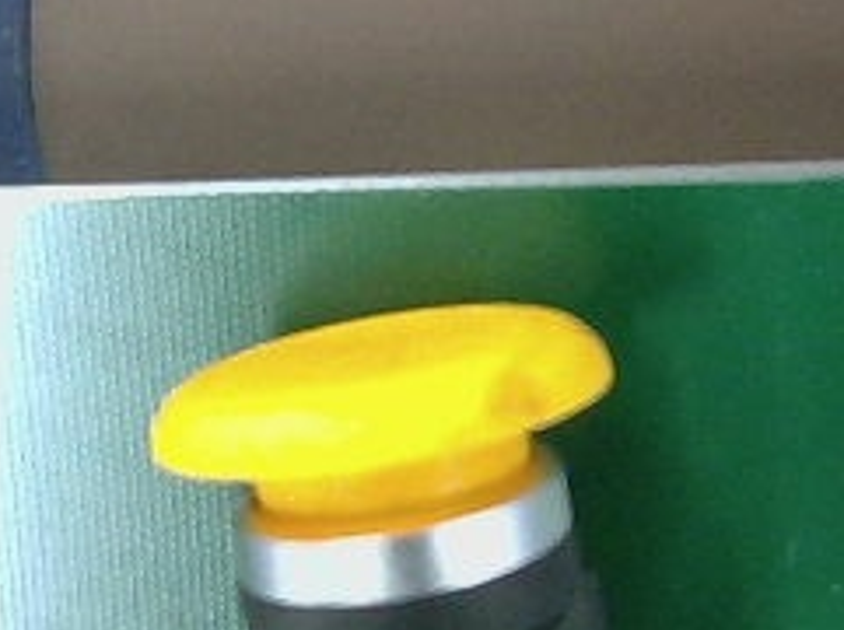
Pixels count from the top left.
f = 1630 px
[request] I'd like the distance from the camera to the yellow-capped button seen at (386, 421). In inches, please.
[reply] Roughly 5.4 inches from the viewpoint.
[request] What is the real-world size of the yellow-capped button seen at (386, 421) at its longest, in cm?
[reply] It's about 4.0 centimetres long.
